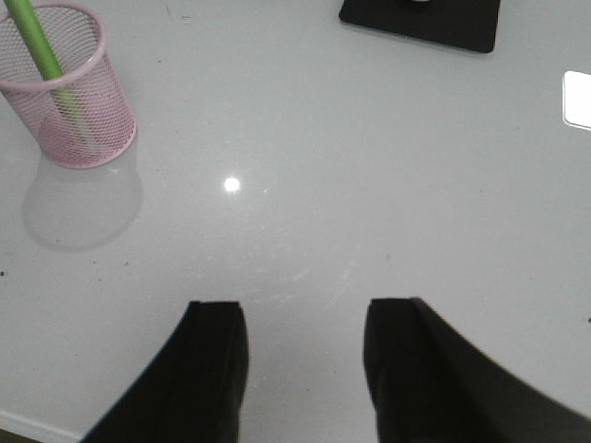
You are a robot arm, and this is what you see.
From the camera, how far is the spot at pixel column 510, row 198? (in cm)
The depth is 39 cm.
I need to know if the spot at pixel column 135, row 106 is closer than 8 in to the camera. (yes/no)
No
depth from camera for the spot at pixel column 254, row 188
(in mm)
Maybe 389 mm.
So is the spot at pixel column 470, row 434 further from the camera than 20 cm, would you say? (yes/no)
No
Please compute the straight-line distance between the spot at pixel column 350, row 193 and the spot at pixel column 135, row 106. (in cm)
About 21 cm.
